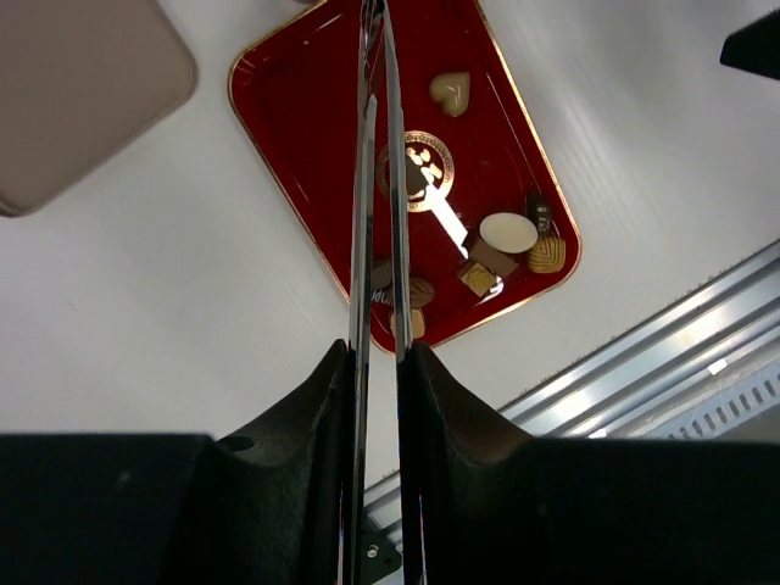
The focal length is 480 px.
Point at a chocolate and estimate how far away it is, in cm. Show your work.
Pixel: (485, 255)
Edge pixels: (472, 246), (511, 272)
Apparent size = √((511 - 472)² + (272 - 246)²) = 47 px
Real size ≈ 3.4 cm
Depth = focal length · real size / apparent size = 480 · 3.4 / 47 = 34.7 cm
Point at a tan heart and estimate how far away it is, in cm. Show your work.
Pixel: (451, 88)
Edge pixels: (430, 94), (468, 94)
Apparent size = 468 - 430 = 38 px
Real size ≈ 2.5 cm
Depth = focal length · real size / apparent size = 480 · 2.5 / 38 = 31.6 cm
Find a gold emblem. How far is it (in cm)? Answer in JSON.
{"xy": [427, 151], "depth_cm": 33.3}
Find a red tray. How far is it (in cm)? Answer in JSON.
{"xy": [294, 82], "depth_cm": 32.0}
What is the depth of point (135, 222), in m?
0.350
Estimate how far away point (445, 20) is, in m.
0.308
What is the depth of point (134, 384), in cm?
39.2
